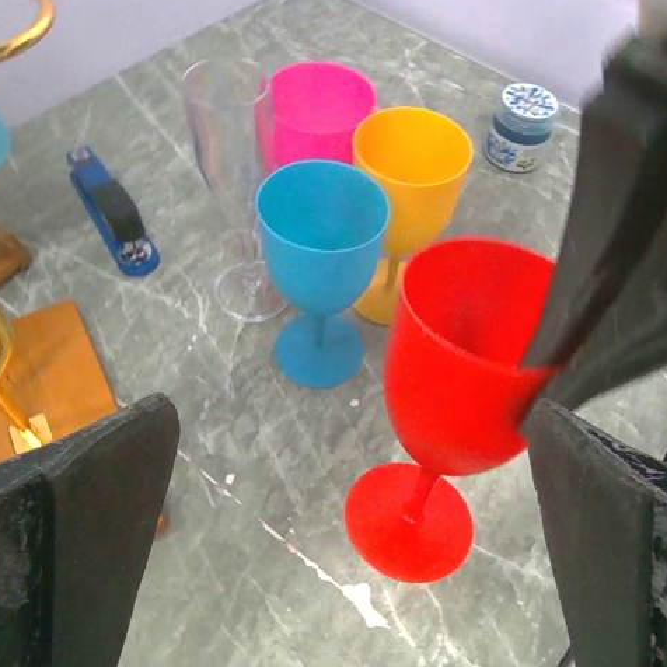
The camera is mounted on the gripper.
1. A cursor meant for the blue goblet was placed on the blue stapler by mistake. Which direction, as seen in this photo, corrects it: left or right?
right
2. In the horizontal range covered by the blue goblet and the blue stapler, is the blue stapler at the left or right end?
left
